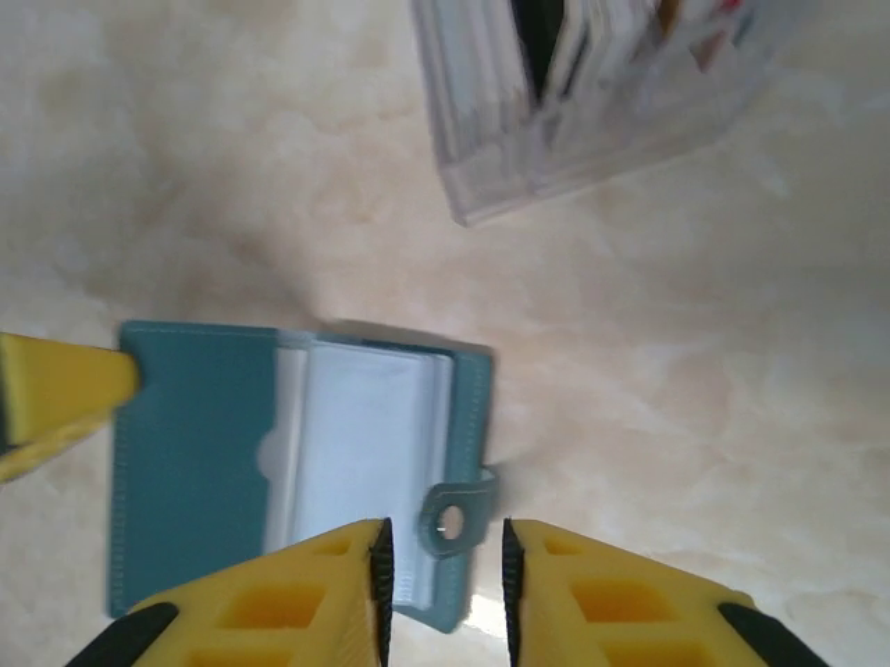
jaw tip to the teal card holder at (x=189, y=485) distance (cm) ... 14
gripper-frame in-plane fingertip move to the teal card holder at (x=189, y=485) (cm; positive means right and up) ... (-9, -6)
